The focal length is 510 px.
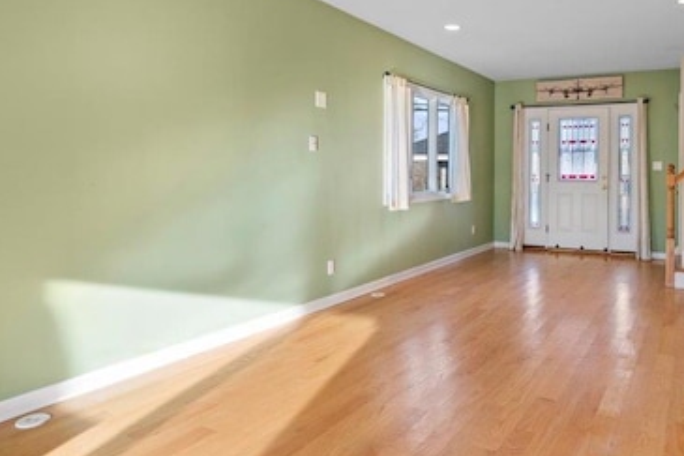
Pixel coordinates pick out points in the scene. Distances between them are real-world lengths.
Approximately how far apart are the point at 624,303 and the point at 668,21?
261 cm

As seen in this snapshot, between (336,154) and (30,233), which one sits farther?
(336,154)

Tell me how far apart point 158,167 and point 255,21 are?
1.30 meters

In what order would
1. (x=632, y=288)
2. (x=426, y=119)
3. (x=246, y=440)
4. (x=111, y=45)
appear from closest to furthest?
(x=246, y=440) < (x=111, y=45) < (x=632, y=288) < (x=426, y=119)

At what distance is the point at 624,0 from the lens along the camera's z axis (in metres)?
3.62

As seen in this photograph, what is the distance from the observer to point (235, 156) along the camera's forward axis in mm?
3661

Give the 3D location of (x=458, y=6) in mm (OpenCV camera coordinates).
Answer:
(1002, -1901, 4094)

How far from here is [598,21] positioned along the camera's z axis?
421 centimetres

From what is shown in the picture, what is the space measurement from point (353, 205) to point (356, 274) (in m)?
0.65

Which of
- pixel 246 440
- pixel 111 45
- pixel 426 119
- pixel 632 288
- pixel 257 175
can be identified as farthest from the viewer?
pixel 426 119

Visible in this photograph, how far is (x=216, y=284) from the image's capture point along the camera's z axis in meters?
3.62

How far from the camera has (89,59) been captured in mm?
2868

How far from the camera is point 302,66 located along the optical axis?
4.11m

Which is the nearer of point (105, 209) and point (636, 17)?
point (105, 209)

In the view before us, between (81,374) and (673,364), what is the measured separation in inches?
128

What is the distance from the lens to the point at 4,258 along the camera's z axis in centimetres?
270

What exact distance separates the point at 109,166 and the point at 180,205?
48cm

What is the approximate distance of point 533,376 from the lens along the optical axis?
2.82 meters

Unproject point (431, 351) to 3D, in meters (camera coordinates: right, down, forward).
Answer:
(0.60, 0.78, 3.31)

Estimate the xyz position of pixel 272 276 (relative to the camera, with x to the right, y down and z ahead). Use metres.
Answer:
(-0.46, 0.34, 4.00)

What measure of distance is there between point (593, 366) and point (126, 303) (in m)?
2.67

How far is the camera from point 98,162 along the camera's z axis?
2971 mm
